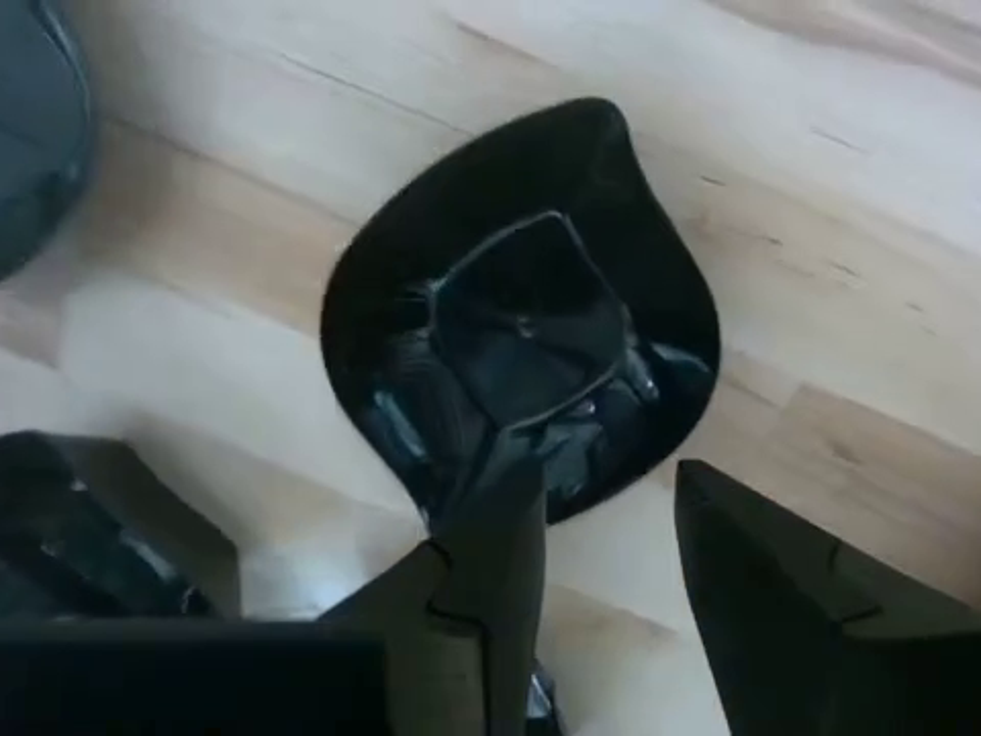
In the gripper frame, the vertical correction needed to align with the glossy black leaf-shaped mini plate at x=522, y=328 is 1 cm up.
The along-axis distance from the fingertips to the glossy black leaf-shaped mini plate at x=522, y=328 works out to 5 cm.
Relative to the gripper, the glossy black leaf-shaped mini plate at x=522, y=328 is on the left.
